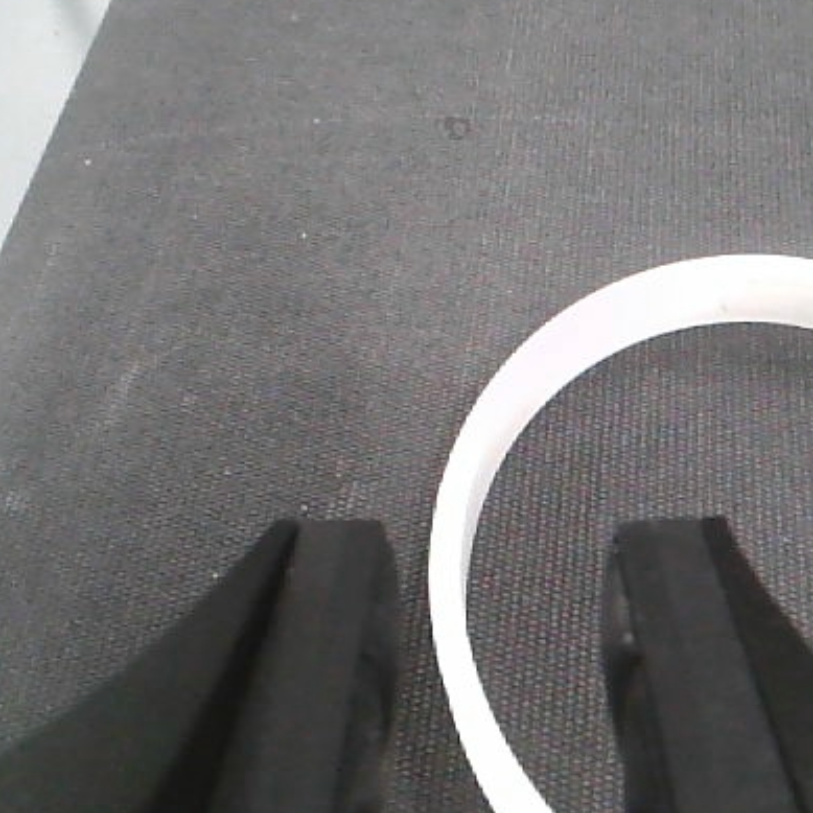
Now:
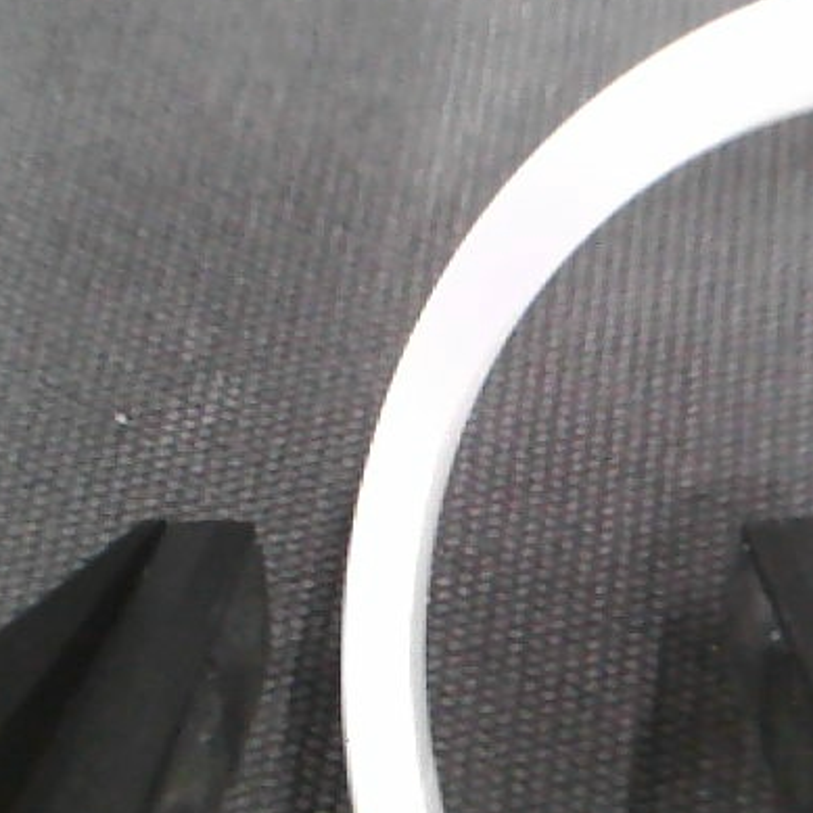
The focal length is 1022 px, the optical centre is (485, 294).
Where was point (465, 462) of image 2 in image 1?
[484, 521]
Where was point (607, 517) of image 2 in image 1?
[560, 545]
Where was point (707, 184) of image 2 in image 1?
[607, 375]
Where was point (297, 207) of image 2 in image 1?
[392, 397]
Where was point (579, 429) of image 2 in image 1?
[544, 501]
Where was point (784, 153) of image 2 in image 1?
[647, 357]
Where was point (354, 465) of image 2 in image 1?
[428, 517]
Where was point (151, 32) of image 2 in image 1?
[314, 313]
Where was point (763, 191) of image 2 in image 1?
[636, 377]
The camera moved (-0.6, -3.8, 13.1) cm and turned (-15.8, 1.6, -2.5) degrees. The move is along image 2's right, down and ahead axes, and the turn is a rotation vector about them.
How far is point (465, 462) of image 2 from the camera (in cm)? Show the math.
Same point in image 1: (484, 521)
Lens distortion: small
Without the rotation = (484, 521) rotated by (15.8, -1.6, 2.5) degrees = (452, 235)
Disparity in y = 235 − 462 = -227 px
Pixels from centre = 235 − 294 = -59 px
Depth = (focal length × move down − pixels from centre × move ahead) ÷ disparity = (1022 × (-3.8) − (-59) × 13.1) ÷ (-227) = (-3883.6 − (-772.9)) ÷ (-227) = -3110.7 ÷ (-227) = 13.7 cm
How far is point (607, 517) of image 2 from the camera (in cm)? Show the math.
Same point in image 1: (560, 545)
Lens distortion: small
Without the rotation = (560, 545) rotated by (15.8, -1.6, 2.5) degrees = (525, 260)
Disparity in y = 260 − 517 = -257 px
Pixels from centre = 260 − 294 = -34 px
Depth = (focal length × move down − pixels from centre × move ahead) ÷ disparity = (1022 × (-3.8) − (-34) × 13.1) ÷ (-257) = (-3883.6 − (-445.4)) ÷ (-257) = -3438.2 ÷ (-257) = 13.4 cm
